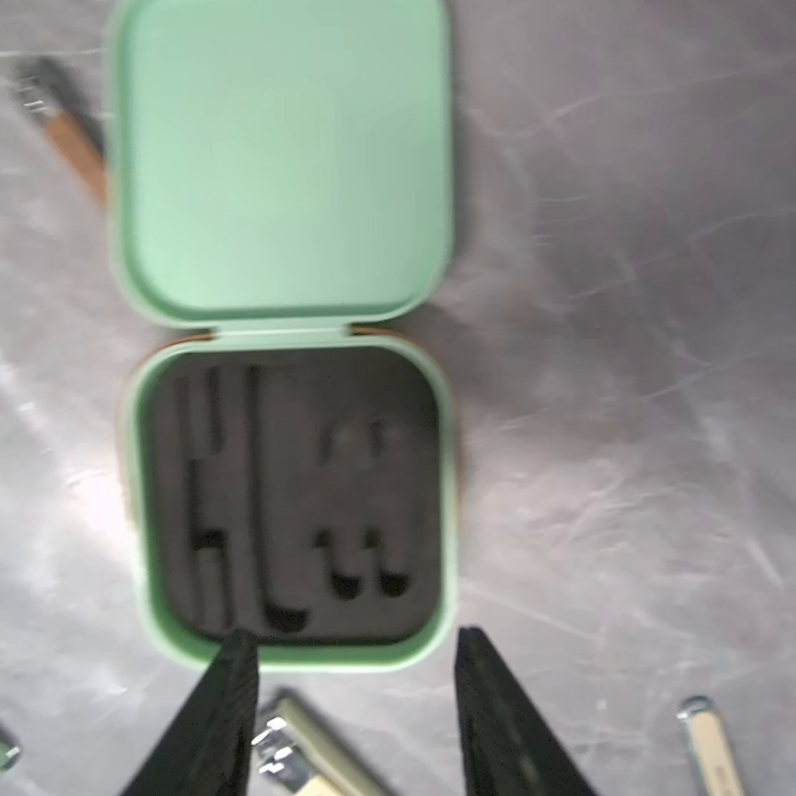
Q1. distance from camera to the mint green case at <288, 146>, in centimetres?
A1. 16.3 centimeters.

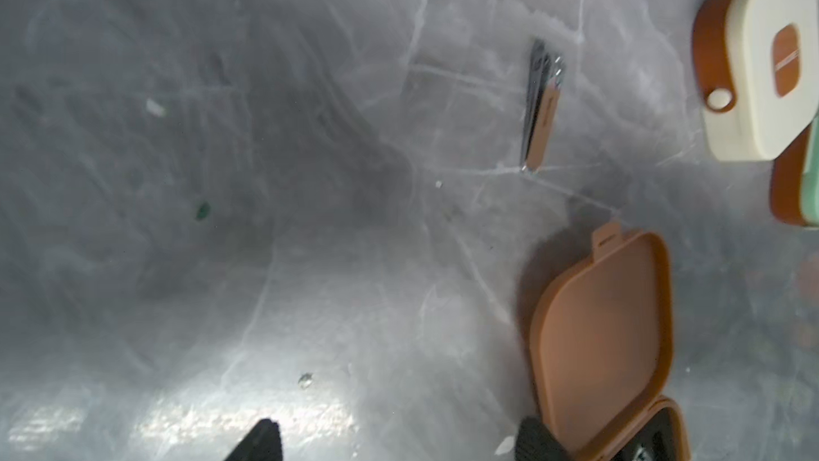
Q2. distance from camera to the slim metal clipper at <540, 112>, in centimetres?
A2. 18.3 centimeters.

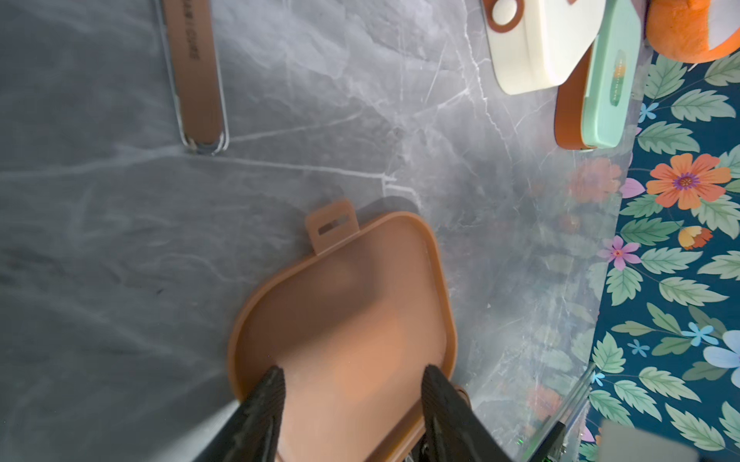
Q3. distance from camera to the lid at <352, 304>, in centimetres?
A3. 11.4 centimeters.

